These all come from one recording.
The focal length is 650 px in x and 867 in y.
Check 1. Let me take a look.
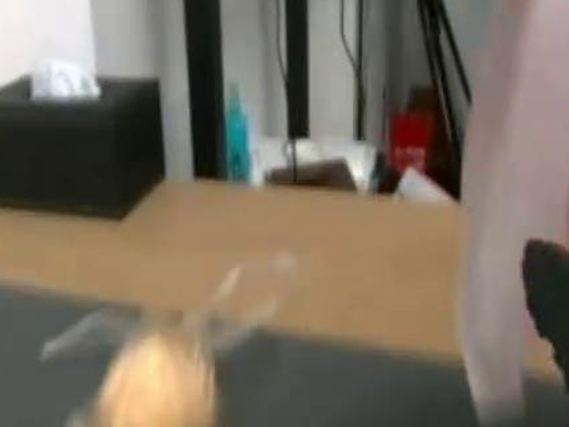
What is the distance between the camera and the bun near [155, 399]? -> It's about 37.3 cm away.
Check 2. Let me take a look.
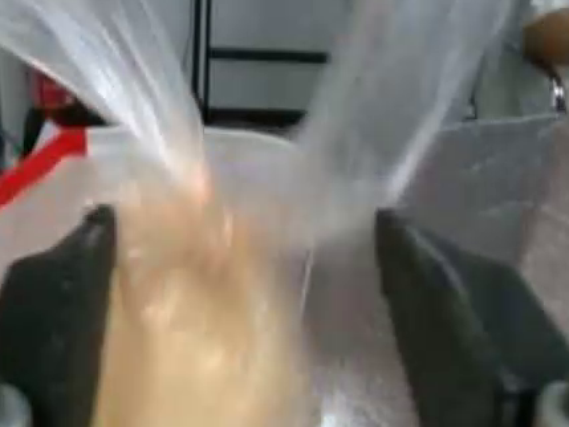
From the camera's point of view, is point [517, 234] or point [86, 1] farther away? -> Point [517, 234] is more distant.
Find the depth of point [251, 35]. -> It's roughly 286.4 cm from the lens.
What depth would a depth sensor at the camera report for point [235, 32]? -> About 284.9 cm from the camera.
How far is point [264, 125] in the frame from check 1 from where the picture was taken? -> About 130.7 cm from the camera.
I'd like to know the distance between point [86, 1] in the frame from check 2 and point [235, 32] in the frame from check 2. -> Approximately 275.6 cm.
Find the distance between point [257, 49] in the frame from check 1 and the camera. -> Estimated at 122.3 cm.
